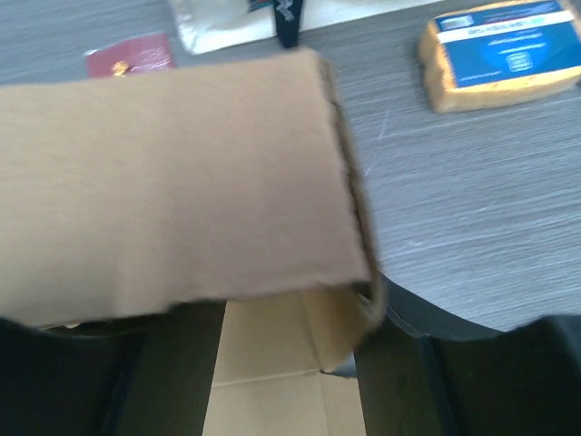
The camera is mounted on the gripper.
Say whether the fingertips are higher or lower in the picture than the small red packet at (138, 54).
In the picture, the fingertips appear lower than the small red packet at (138, 54).
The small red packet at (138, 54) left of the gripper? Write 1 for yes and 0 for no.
1
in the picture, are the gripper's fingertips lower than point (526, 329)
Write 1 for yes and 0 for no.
0.
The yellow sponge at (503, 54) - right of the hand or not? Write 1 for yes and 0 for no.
1
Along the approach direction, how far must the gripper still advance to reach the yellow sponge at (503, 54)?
Close to 170 mm.
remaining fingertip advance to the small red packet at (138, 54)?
211 mm along the approach axis.
